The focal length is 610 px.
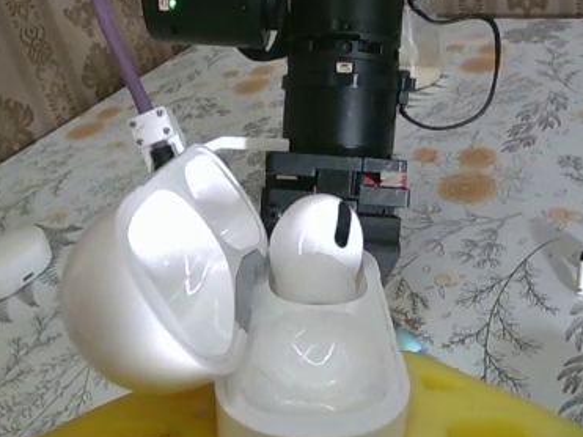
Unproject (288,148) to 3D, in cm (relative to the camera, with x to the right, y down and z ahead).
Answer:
(-0.1, -3.4, 29.4)

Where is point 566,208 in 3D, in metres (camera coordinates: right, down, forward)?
(0.175, -0.007, 0.387)

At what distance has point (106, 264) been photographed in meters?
0.06

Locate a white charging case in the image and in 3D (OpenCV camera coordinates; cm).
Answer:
[308, 393], at (0.2, 1.8, 6.3)

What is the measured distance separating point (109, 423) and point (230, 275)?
22 mm

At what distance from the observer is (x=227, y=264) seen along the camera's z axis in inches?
2.84

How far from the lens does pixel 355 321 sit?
0.07 metres

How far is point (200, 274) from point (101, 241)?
0.037 feet

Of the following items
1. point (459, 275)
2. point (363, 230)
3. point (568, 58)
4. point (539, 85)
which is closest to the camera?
point (363, 230)

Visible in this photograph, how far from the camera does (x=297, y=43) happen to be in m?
0.29

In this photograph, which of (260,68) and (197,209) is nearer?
(197,209)

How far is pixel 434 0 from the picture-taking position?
770 millimetres

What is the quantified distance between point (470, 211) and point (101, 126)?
1.335 feet

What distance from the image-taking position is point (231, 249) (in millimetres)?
75

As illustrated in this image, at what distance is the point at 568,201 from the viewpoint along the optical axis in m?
0.39

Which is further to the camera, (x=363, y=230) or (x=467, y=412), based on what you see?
(x=363, y=230)

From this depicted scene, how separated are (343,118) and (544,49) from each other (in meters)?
0.40

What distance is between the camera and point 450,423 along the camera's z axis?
0.07m
